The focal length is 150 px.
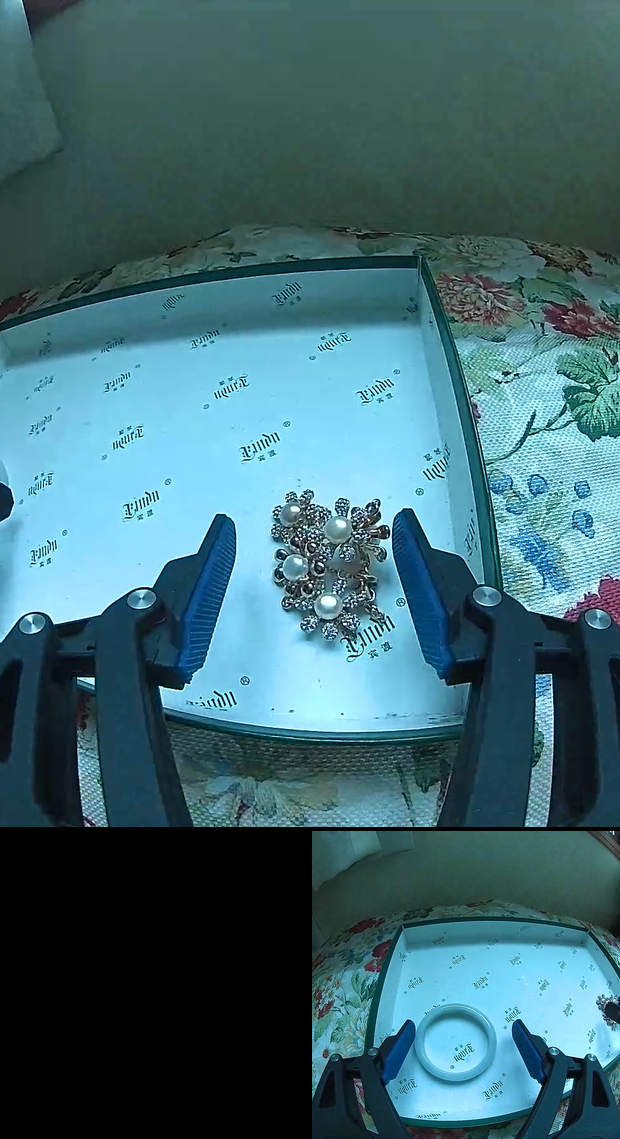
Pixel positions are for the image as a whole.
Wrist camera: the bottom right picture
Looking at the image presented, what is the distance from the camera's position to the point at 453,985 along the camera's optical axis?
156mm

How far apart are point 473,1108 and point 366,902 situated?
0.48m

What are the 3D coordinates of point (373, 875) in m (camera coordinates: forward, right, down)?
(0.238, -0.235, -0.281)

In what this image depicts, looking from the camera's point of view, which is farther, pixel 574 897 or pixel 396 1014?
pixel 574 897

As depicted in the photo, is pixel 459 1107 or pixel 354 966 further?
pixel 354 966

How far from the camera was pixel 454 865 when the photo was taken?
0.27 metres

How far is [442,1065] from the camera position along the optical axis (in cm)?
10.8

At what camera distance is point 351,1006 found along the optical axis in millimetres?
138

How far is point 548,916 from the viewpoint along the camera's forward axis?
29.1 cm

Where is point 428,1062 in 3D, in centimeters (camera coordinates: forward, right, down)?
(10.2, -3.0, 6.2)

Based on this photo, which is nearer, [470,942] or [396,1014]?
[396,1014]

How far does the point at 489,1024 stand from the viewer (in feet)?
0.40

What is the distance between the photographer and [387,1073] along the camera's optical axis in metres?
0.06

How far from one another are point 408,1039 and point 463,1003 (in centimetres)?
5.8

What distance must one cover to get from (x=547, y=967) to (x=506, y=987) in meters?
0.07

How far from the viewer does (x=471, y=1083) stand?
10.0 cm

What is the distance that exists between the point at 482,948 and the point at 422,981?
0.09m
